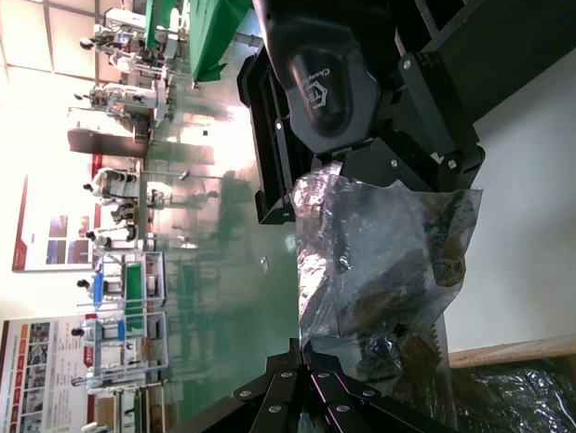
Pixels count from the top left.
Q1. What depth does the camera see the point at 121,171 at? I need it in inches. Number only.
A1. 171.3

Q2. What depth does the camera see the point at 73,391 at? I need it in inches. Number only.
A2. 221.1

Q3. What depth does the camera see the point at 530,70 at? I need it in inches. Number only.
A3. 15.0

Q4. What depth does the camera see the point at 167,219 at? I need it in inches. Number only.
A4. 249.4

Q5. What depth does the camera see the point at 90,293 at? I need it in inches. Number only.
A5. 235.5

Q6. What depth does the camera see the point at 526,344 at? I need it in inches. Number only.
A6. 14.2

